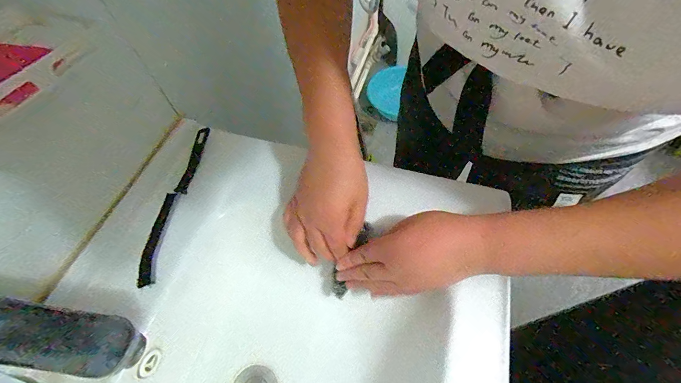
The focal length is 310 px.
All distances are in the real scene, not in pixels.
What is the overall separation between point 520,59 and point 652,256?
0.18 metres

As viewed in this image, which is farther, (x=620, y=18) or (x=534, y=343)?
(x=534, y=343)

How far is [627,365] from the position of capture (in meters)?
0.31

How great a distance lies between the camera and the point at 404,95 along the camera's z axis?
0.42 m

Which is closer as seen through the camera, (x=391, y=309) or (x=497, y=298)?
(x=497, y=298)

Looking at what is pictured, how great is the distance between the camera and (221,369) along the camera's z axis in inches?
15.46

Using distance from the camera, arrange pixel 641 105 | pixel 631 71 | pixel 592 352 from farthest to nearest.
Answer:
pixel 592 352
pixel 641 105
pixel 631 71

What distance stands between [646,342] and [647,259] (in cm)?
13.9

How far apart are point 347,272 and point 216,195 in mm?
203

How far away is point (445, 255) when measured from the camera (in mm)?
291

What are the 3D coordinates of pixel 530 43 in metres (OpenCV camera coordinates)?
(0.127, -0.099, 0.207)

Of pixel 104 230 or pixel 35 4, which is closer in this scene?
pixel 35 4

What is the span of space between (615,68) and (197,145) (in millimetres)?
452

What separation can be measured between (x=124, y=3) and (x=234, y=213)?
0.885 ft

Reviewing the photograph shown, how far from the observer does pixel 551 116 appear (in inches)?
11.51

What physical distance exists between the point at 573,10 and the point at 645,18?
3.2 cm

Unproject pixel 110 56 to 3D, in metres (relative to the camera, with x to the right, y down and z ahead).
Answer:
(-0.258, -0.152, 0.347)

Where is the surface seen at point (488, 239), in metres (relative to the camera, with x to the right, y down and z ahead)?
(0.133, 0.043, 0.277)

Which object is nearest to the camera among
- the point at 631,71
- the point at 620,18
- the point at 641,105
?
the point at 620,18

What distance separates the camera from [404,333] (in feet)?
1.25

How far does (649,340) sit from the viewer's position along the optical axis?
0.30 meters

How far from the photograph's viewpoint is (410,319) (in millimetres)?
386

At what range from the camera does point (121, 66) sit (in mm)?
367
